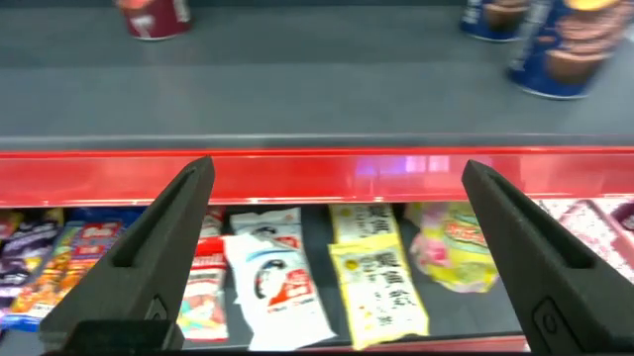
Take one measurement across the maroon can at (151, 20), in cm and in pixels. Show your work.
Real size ~ 6.1 cm
Endpoints: (125, 20), (190, 20)
Size in pixels = 190 - 125 = 65 px
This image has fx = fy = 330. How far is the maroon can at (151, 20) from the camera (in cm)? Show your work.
Distance = focal length * real size / size in pixels = 330 * 6.1 / 65 = 31.0 cm
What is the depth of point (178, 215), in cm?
9.5
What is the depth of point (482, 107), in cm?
24.5
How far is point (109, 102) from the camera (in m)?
0.249
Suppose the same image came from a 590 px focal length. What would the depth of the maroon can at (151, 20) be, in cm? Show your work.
Distance = focal length * real size / size in pixels = 590 * 6.1 / 65 = 55.4 cm
